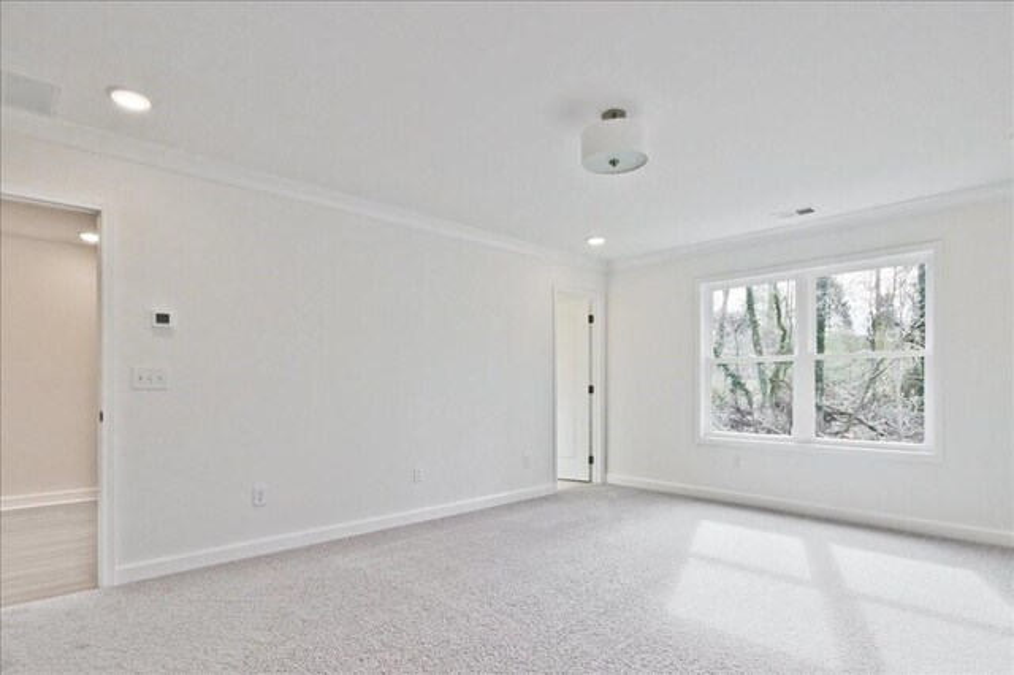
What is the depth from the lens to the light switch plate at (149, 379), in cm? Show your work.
Opposite edges: (130, 380), (168, 380)
Actual span across the view ≈ 20.9 cm
Span in pixels = 168 - 130 = 38 px
Focal length ≈ 570 px
Distance = focal length * actual span / span in pixels = 570 * 20.9 / 38 = 313.5 cm
